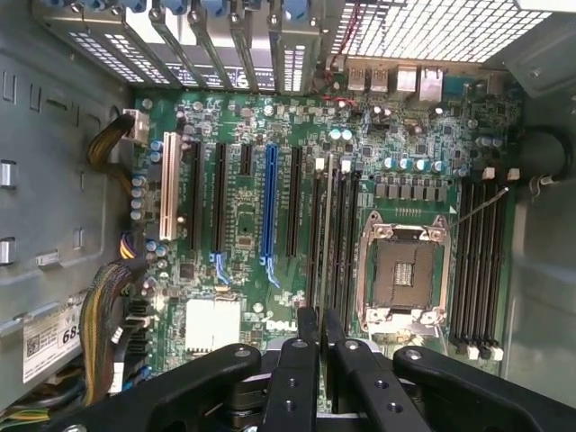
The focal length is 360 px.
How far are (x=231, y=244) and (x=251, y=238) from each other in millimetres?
17

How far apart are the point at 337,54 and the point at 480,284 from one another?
0.716ft

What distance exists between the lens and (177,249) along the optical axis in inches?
11.60

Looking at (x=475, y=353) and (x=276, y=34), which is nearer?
(x=276, y=34)

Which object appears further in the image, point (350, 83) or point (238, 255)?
point (238, 255)

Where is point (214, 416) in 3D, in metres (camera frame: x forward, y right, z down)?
(0.096, -0.020, 0.054)

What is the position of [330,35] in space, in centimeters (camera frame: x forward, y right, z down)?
(21.8, 2.7, -11.4)

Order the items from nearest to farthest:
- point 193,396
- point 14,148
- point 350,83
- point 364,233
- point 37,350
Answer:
1. point 193,396
2. point 14,148
3. point 37,350
4. point 350,83
5. point 364,233

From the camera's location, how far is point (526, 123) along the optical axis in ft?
0.940

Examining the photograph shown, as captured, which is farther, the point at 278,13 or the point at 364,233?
the point at 364,233

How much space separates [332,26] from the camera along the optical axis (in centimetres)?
20.3

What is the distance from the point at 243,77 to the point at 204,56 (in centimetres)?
4.4

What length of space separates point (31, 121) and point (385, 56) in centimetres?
22.5

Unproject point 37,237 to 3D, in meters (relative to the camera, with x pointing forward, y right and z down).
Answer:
(0.196, -0.140, 0.009)

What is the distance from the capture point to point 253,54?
0.225 meters

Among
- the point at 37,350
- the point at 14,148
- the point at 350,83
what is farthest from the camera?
the point at 350,83

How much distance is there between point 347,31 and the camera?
0.698ft

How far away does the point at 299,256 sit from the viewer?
29.6cm

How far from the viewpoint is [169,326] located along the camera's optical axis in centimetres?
29.7

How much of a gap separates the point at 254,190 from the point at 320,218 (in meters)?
0.059

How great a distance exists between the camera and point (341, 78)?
0.284 m

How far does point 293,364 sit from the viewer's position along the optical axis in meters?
0.098
